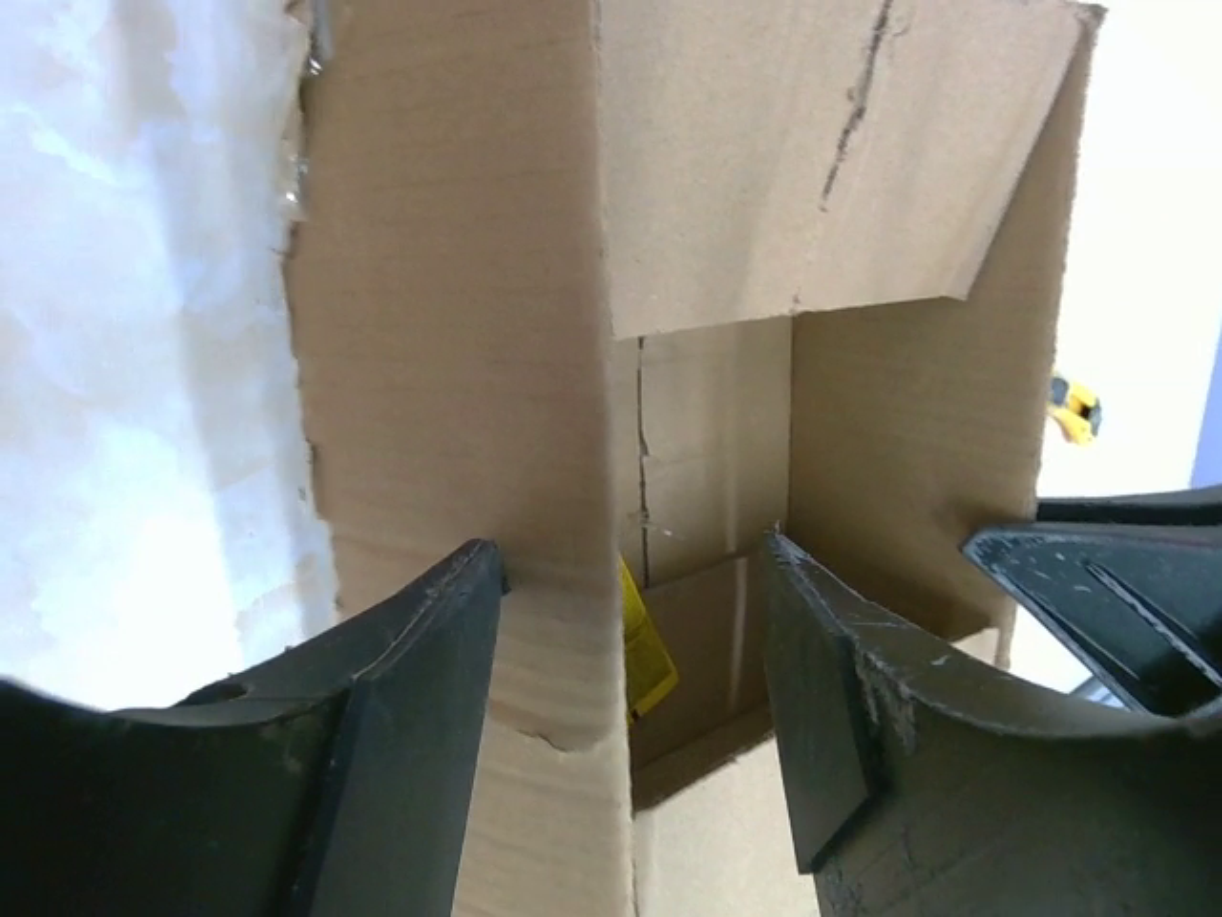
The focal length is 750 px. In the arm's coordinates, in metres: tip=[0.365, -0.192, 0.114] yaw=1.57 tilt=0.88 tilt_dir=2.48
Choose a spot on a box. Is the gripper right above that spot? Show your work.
Box: at (596, 237)
Where the gripper would land: (625, 555)
Offset right in the image ~ -0.008 m
Offset up in the image ~ 0.061 m
Image right, in the arm's axes = (cos(yaw), sin(yaw)) = (cos(1.57), sin(1.57)) = (0.001, 1.000)
Image up, in the arm's axes = (-sin(yaw), cos(yaw)) = (-1.000, 0.001)
Move = offset right * image right + offset up * image up = -0.008 * (0.001, 1.000) + 0.061 * (-1.000, 0.001) = (-0.061, -0.008) m
New position = tip + move = (0.365, -0.192) + (-0.061, -0.008) = (0.304, -0.200) m
Length of the move = sqrt((-0.061)**2 + (-0.008)**2) = 0.062 m
Lined up (within 0.02 m)? 0.062 >= 0.02, so no
